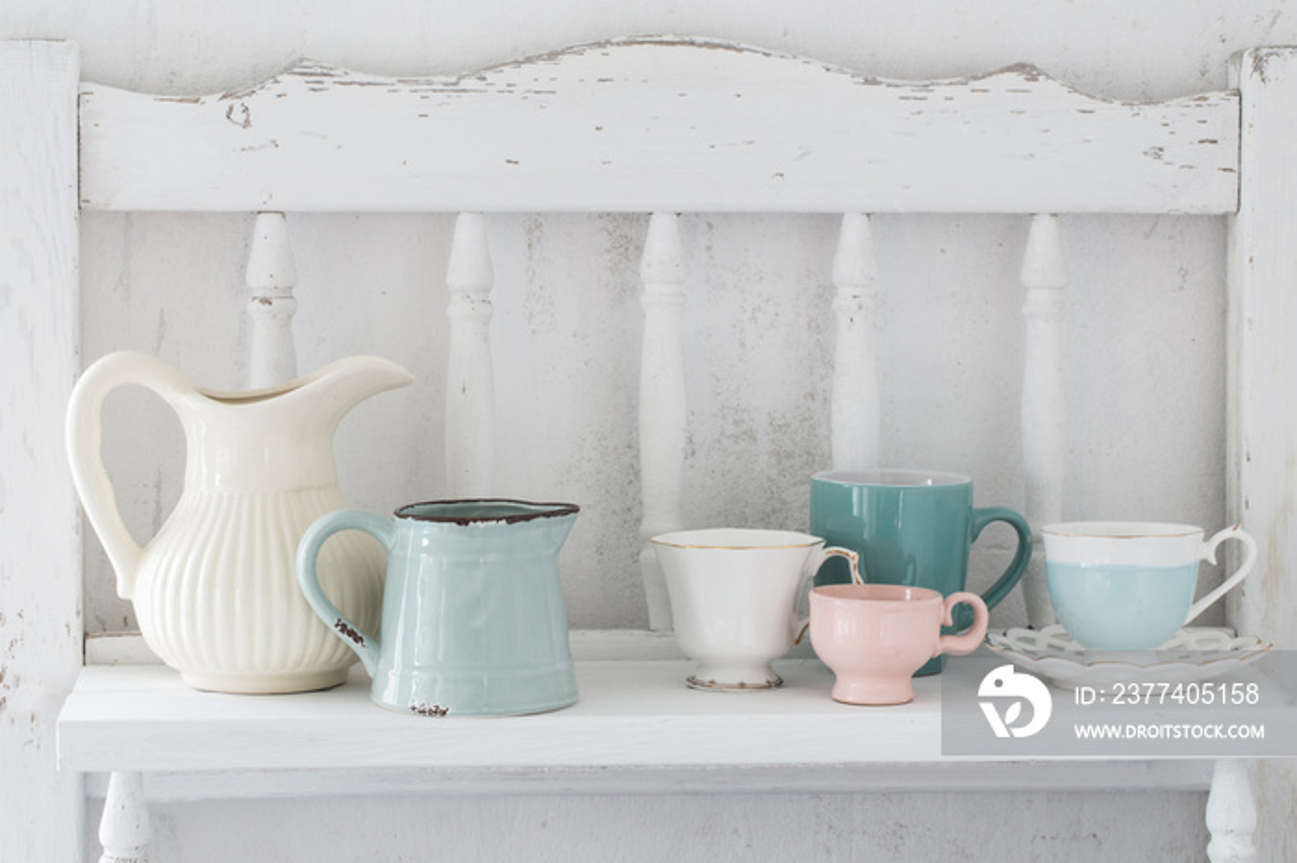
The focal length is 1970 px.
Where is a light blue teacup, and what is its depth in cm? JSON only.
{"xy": [1133, 580], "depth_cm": 108.0}
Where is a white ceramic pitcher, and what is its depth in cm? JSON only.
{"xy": [238, 523], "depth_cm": 107.0}
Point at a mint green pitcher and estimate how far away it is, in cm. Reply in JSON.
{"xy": [460, 608], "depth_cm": 103.2}
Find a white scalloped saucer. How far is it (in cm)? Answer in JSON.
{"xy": [1127, 665], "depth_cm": 107.9}
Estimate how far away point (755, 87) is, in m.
1.182
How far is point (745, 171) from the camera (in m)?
1.183
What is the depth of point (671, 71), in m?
1.182
